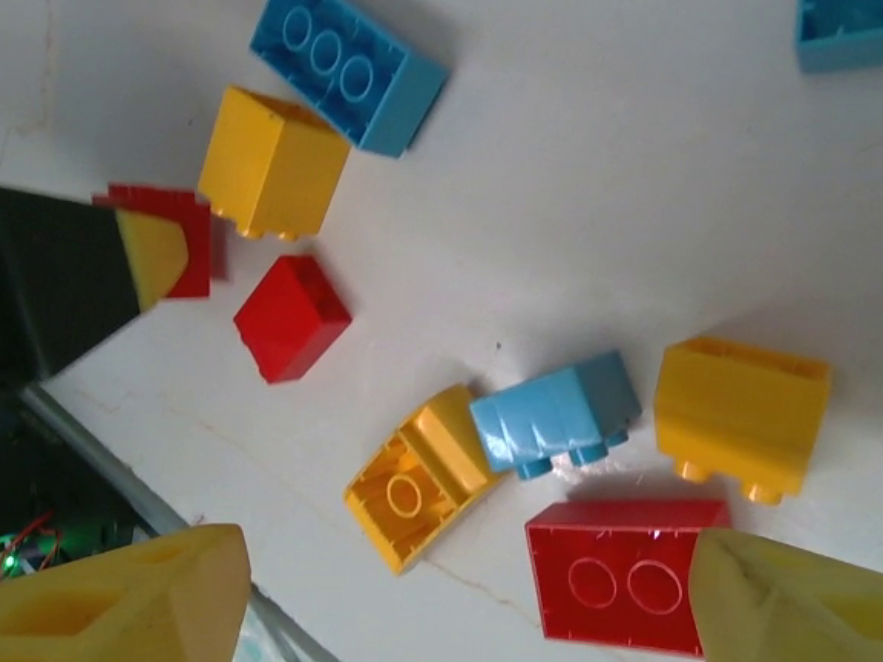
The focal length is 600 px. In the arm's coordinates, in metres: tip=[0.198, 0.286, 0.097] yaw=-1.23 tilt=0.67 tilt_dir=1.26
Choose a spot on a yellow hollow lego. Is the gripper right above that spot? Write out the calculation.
Yellow hollow lego: pixel (738, 408)
Spot straight below the gripper: (601, 464)
Gap right in the picture ≈ 0.031 m
Gap up in the picture ≈ 0.018 m
Picture right, in the arm's axes = (cos(yaw), sin(yaw)) = (cos(-1.23), sin(-1.23)) = (0.334, -0.942)
Picture up, in the arm's axes = (-sin(yaw), cos(yaw)) = (0.942, 0.334)
Move = gap right × picture right + gap up × picture up = 0.031 × (0.334, -0.942) + 0.018 × (0.942, 0.334) = (0.027, -0.023) m
Target = tip + move = (0.198, 0.286) + (0.027, -0.023) = (0.225, 0.263) m
Length of the move = √(0.027² + (-0.023)²) = 0.035 m
Lined up (within 0.02 m)? 0.035 ≥ 0.02, so no
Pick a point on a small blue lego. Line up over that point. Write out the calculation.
Small blue lego: pixel (575, 409)
Spot straight below the gripper: (601, 464)
Gap right in the picture ≈ -0.004 m
Gap up in the picture ≈ 0.014 m
Picture right, in the arm's axes = (cos(yaw), sin(yaw)) = (cos(-1.23), sin(-1.23)) = (0.334, -0.942)
Picture up, in the arm's axes = (-sin(yaw), cos(yaw)) = (0.942, 0.334)
Move = gap right × picture right + gap up × picture up = -0.004 × (0.334, -0.942) + 0.014 × (0.942, 0.334) = (0.012, 0.008) m
Target = tip + move = (0.198, 0.286) + (0.012, 0.008) = (0.210, 0.294) m
Length of the move = √(0.012² + 0.008²) = 0.014 m
Already lined up (within 0.02 m)? 0.014 < 0.02, so yes
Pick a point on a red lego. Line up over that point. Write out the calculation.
Red lego: pixel (612, 561)
Spot straight below the gripper: (601, 464)
Gap right in the picture ≈ 0.002 m
Gap up in the picture ≈ -0.025 m
Picture right, in the arm's axes = (cos(yaw), sin(yaw)) = (cos(-1.23), sin(-1.23)) = (0.334, -0.942)
Picture up, in the arm's axes = (-sin(yaw), cos(yaw)) = (0.942, 0.334)
Move = gap right × picture right + gap up × picture up = 0.002 × (0.334, -0.942) + (-0.025) × (0.942, 0.334) = (-0.023, -0.010) m
Target = tip + move = (0.198, 0.286) + (-0.023, -0.010) = (0.175, 0.276) m
Length of the move = √((-0.023)² + (-0.010)²) = 0.025 m
Already lined up (within 0.02 m)? 0.025 ≥ 0.02, so no
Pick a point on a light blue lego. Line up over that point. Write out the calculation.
Light blue lego: pixel (367, 83)
Spot straight below the gripper: (601, 464)
Gap right in the picture ≈ -0.079 m
Gap up in the picture ≈ 0.104 m
Picture right, in the arm's axes = (cos(yaw), sin(yaw)) = (cos(-1.23), sin(-1.23)) = (0.334, -0.942)
Picture up, in the arm's axes = (-sin(yaw), cos(yaw)) = (0.942, 0.334)
Move = gap right × picture right + gap up × picture up = -0.079 × (0.334, -0.942) + 0.104 × (0.942, 0.334) = (0.072, 0.109) m
Target = tip + move = (0.198, 0.286) + (0.072, 0.109) = (0.270, 0.395) m
Length of the move = √(0.072² + 0.109²) = 0.131 m
Already lined up (within 0.02 m)? 0.131 ≥ 0.02, so no
